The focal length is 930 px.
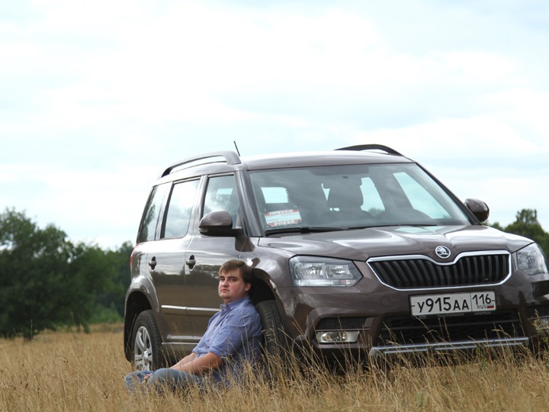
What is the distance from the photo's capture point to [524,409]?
457 centimetres

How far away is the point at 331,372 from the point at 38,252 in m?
63.7

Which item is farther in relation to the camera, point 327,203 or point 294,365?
point 327,203

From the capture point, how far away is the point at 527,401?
462 cm

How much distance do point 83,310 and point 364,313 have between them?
61968 mm

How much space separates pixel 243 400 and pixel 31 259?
6292 centimetres

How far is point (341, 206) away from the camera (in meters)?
6.87

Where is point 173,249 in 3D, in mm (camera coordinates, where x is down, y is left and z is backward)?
(369, 850, -7777)

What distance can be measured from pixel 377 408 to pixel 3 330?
61482mm

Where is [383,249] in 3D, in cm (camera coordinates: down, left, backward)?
(27, -68, -584)

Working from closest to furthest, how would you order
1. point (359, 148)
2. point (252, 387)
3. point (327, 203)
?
point (252, 387) < point (327, 203) < point (359, 148)

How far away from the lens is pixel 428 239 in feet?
19.8

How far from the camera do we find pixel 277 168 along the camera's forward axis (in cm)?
717

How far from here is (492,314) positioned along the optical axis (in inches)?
235

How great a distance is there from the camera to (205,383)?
20.5ft

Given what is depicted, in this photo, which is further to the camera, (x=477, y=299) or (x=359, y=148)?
(x=359, y=148)

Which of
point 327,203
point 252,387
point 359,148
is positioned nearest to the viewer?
point 252,387

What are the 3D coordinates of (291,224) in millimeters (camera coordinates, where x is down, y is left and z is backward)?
(133, -121, -6590)

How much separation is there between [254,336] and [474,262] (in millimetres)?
1535

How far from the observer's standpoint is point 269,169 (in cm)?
714

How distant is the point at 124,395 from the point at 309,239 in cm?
163

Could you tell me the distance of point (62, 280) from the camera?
215ft

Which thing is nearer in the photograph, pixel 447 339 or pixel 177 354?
pixel 447 339
